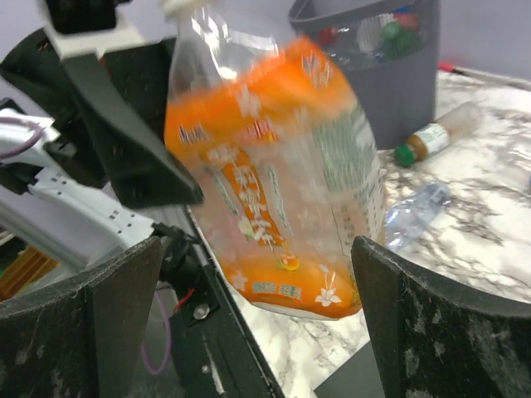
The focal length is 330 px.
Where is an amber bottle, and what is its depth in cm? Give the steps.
Location: (439, 132)
Endpoints: (396, 160), (480, 110)
Apparent size = sqrt((480 - 396)^2 + (160 - 110)^2) = 98 px
True size: about 17.9 cm
Depth = focal length * true size / apparent size = 330 * 17.9 / 98 = 60.3 cm
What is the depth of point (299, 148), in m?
0.156
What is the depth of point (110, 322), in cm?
10.2
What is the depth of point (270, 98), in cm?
14.5
